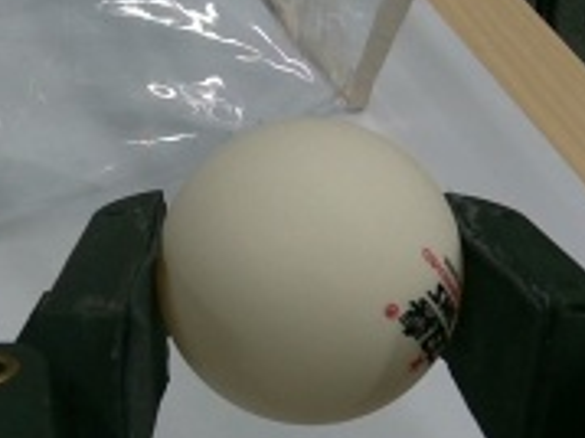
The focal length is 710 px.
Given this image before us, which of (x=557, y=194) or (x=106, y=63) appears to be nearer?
(x=106, y=63)

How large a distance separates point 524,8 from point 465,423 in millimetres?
302

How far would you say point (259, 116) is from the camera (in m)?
0.333

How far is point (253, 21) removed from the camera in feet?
1.198

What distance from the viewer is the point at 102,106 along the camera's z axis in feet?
1.017

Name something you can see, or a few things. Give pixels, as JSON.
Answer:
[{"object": "white ball", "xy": [305, 269]}]

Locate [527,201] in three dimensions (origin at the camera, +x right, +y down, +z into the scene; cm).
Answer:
(11.4, -0.9, 35.4)

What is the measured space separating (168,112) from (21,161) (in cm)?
6.9

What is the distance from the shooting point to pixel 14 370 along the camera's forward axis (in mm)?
65

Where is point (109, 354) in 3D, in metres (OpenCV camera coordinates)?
(-0.018, 0.013, 0.068)

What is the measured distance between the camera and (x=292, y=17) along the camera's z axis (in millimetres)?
372

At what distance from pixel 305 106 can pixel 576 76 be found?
0.203m

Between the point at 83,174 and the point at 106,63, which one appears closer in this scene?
the point at 83,174

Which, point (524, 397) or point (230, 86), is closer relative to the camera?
point (524, 397)

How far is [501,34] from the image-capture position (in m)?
0.451

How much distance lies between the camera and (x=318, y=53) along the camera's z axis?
0.363m

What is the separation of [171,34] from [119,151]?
3.03 inches

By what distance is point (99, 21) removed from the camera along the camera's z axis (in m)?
0.336
